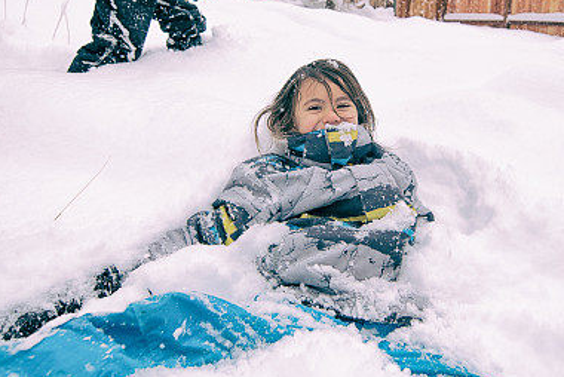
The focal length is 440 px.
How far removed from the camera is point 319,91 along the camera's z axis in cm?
169

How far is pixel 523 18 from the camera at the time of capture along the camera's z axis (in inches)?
291

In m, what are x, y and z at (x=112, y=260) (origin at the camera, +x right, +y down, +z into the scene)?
(-0.49, 0.20, 1.44)

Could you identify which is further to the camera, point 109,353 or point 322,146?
point 322,146

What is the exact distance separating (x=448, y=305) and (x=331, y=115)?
76 cm

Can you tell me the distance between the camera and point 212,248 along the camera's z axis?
5.00 ft

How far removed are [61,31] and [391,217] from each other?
2688 millimetres

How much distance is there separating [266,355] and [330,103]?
3.17ft

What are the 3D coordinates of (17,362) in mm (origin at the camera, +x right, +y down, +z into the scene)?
(-449, 288, 886)

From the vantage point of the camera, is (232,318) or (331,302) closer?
(232,318)

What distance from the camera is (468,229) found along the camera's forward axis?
5.31ft

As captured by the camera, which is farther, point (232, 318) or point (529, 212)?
point (529, 212)

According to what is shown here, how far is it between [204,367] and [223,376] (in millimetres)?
54

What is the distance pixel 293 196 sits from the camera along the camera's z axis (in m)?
1.55

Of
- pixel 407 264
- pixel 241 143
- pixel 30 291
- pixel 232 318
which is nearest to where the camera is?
pixel 232 318

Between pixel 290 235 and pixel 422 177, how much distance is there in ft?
2.32

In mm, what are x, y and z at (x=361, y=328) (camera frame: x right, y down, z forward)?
(229, 369, 1277)

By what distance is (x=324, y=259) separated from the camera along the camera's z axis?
4.65 feet

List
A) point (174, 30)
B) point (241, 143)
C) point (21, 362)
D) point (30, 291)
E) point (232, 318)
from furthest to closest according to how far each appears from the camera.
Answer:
point (174, 30), point (241, 143), point (30, 291), point (232, 318), point (21, 362)

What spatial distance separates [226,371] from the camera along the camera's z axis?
98cm

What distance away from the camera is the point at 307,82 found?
171 cm

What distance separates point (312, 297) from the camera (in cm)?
138

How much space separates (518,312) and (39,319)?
1.23 meters
